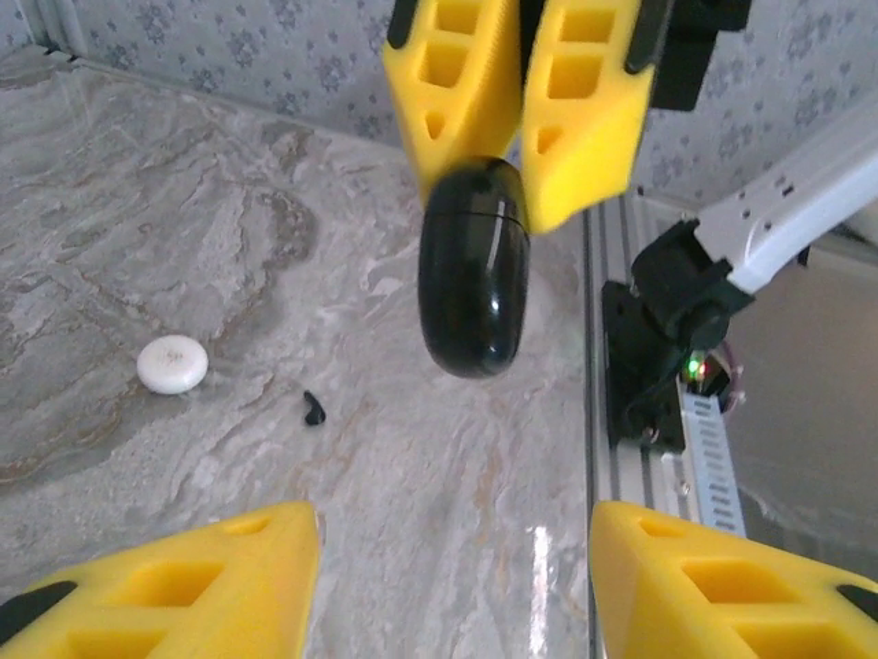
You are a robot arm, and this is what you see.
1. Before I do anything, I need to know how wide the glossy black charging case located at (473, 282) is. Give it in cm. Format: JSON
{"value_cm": 2.2}
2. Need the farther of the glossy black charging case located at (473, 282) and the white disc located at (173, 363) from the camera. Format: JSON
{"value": "white disc"}
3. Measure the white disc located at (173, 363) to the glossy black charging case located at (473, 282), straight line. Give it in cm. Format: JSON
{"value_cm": 37.2}
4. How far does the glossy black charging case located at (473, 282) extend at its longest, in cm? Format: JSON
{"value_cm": 4.5}
